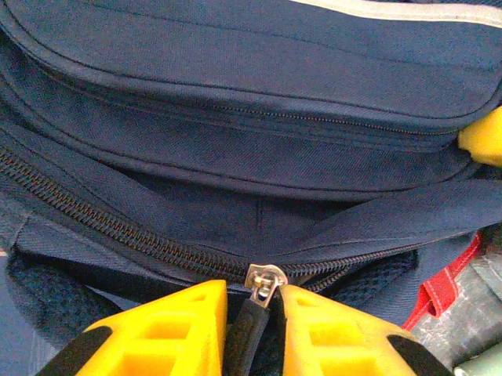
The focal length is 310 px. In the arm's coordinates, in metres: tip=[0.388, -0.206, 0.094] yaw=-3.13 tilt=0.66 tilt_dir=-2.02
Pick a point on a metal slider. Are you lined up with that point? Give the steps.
Metal slider: pixel (267, 280)
Where the gripper would land if lowered straight down: (251, 302)
Offset right in the image ≈ 0.004 m
Offset up in the image ≈ 0.006 m
Image right, in the arm's axes = (cos(yaw), sin(yaw)) = (cos(-3.13), sin(-3.13)) = (-1.000, -0.012)
Image up, in the arm's axes = (-sin(yaw), cos(yaw)) = (0.012, -1.000)
Move = offset right × image right + offset up × image up = 0.004 × (-1.000, -0.012) + 0.006 × (0.012, -1.000) = (-0.004, -0.006) m
Goal = tip + move = (0.388, -0.206) + (-0.004, -0.006) = (0.384, -0.212) m
Length of the move = √((-0.004)² + (-0.006)²) = 0.007 m
Lined up (within 0.02 m)? 0.007 < 0.02, so yes
